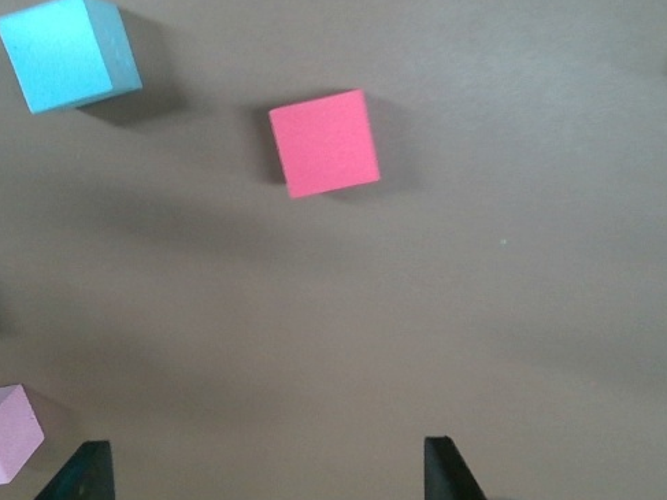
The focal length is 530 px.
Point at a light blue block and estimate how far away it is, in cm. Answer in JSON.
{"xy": [69, 50], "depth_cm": 33.0}
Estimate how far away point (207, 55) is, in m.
0.383
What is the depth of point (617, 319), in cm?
42.4
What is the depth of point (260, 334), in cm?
44.7
